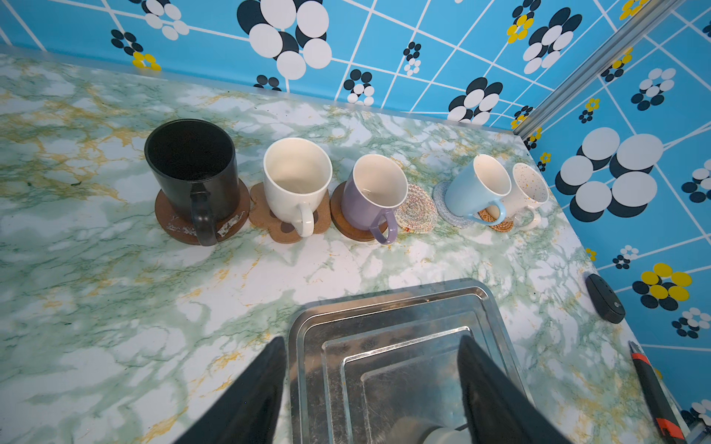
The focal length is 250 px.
teleop check: sideways distance from claw to the black mug at pixel (189, 151)? Don't use digits.
left: twenty-two centimetres
Side of the lavender mug at pixel (376, 185) with respect to the end effector: left or right?
right
Estimate depth: the black mug at pixel (189, 151). Don't use digits.
thirty-one centimetres
Is the lavender mug at pixel (376, 185) still farther away than 50 centimetres along the line the tool tip is pointing? Answer yes or no.
no
